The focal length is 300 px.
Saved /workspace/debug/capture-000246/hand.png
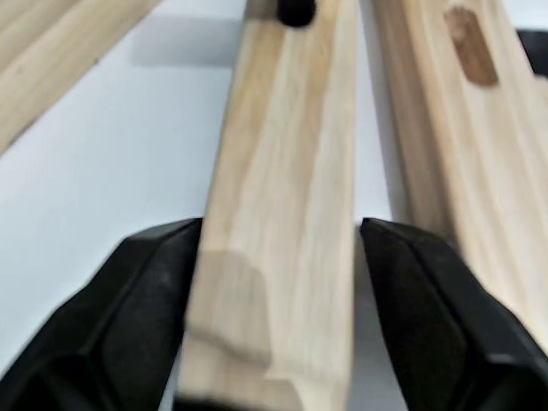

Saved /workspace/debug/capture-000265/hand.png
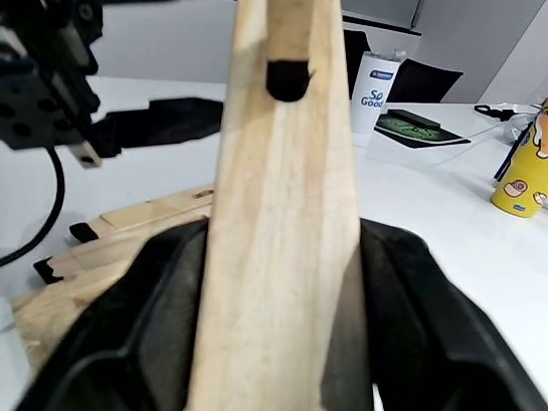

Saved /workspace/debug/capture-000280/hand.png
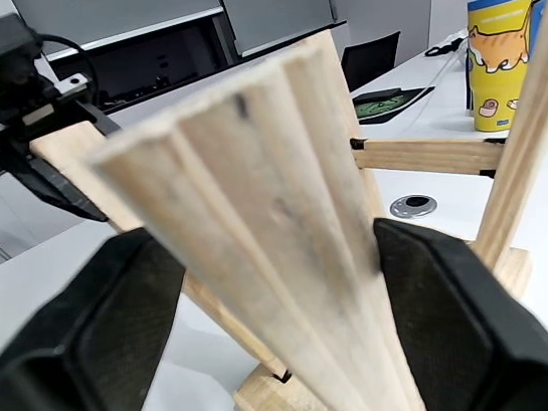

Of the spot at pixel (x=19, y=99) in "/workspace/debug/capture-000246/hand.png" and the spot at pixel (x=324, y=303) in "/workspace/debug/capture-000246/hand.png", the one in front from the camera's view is the spot at pixel (x=324, y=303) in "/workspace/debug/capture-000246/hand.png".
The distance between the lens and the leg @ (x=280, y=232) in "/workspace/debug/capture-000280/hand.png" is 0.073 m.
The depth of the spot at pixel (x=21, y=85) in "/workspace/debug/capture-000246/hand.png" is 0.116 m.
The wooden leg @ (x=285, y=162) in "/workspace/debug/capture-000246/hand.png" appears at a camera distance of 0.084 m.
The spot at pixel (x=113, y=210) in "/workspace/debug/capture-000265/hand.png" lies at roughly 0.309 m from the camera.
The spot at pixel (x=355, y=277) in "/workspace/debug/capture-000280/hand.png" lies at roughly 0.090 m from the camera.
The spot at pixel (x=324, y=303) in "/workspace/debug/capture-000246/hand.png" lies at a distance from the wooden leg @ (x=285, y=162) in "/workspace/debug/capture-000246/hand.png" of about 0.038 m.
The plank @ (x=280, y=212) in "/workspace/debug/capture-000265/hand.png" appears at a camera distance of 0.084 m.
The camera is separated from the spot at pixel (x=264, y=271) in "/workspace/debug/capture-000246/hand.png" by 0.072 m.
